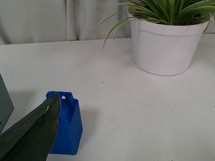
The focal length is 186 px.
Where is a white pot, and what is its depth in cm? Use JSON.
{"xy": [165, 45], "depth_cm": 37.9}
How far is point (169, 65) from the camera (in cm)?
41.0
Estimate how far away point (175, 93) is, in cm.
38.0
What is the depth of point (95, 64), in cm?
47.4
